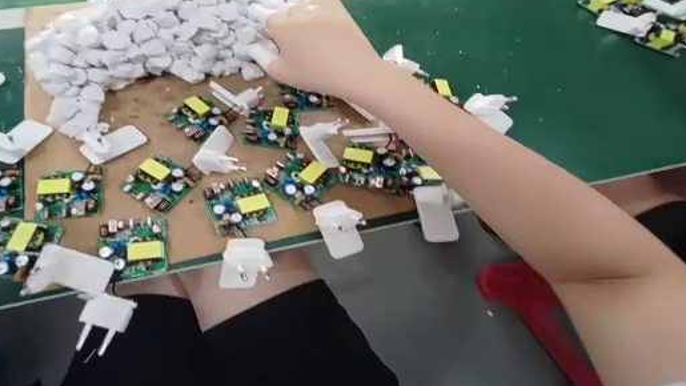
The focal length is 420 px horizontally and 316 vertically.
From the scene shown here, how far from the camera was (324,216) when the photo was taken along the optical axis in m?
0.360

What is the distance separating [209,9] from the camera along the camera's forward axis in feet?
1.064

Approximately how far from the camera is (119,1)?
0.984 ft

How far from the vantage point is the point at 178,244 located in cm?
35.0

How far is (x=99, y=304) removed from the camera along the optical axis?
1.001 ft

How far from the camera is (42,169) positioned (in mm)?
326

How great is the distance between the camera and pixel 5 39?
34.8cm

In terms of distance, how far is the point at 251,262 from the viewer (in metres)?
0.333

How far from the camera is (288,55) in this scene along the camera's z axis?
0.290 metres
